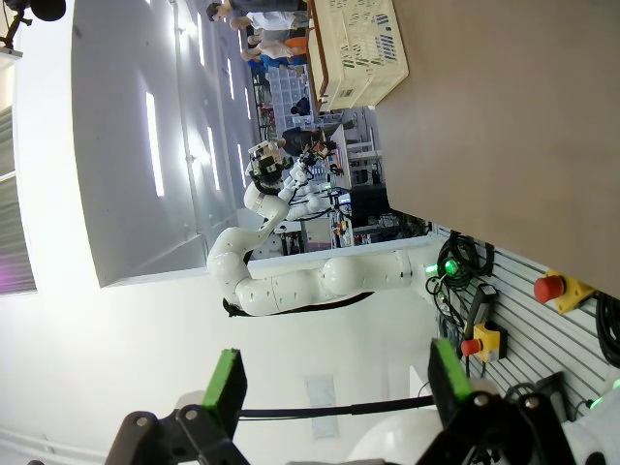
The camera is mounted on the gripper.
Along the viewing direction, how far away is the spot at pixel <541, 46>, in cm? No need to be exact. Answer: 30cm
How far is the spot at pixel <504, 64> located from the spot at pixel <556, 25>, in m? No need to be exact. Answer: 0.13m
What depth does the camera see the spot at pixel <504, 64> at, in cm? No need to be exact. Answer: 39cm
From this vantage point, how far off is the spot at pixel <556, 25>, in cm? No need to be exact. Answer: 26cm
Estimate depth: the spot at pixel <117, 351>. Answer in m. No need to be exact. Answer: 2.27m
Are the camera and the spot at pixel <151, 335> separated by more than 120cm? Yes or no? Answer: Yes
